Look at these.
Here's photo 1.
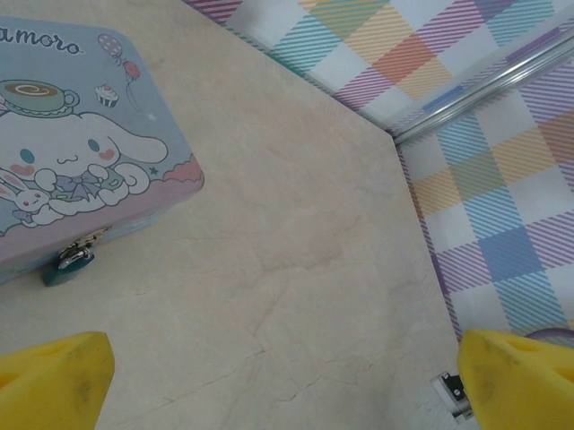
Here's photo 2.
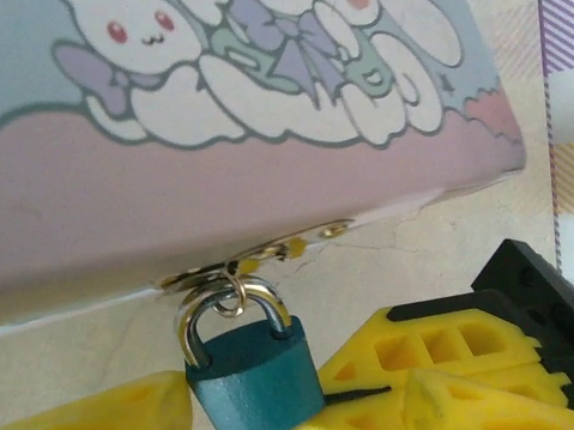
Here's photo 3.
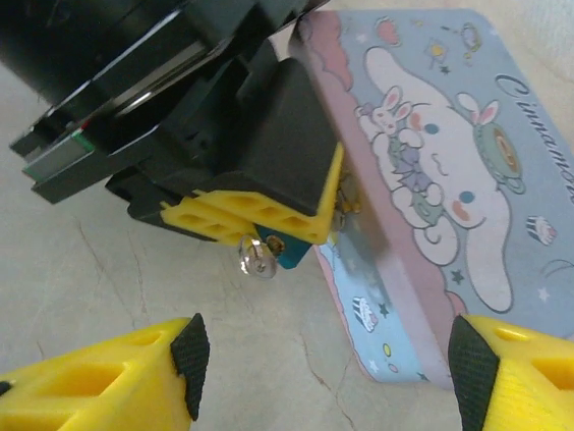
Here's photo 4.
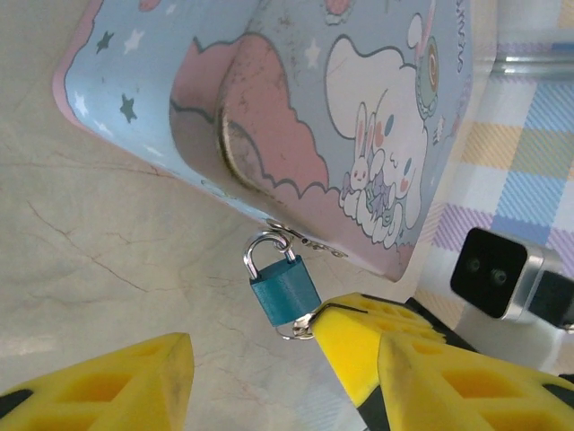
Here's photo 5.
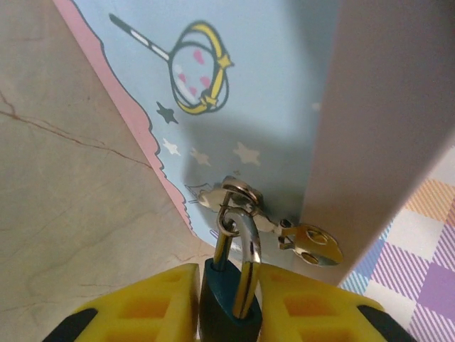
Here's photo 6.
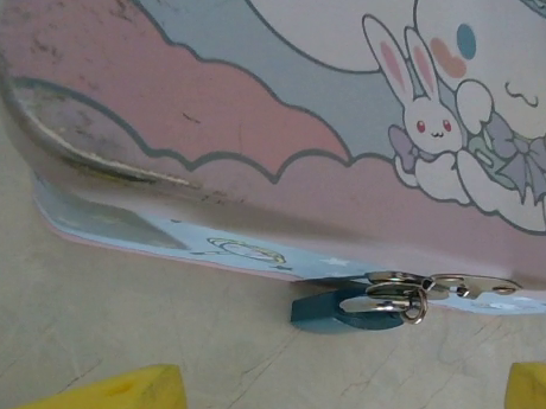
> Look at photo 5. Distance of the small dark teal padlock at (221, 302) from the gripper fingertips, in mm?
15
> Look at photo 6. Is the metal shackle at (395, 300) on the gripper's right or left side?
right
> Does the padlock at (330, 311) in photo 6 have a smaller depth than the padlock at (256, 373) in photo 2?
no
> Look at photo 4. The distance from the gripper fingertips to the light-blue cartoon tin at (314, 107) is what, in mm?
63
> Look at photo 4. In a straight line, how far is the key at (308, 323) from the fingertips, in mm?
71
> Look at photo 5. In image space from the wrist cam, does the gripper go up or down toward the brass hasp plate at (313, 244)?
up
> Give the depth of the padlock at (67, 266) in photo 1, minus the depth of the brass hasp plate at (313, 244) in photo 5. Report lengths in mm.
137
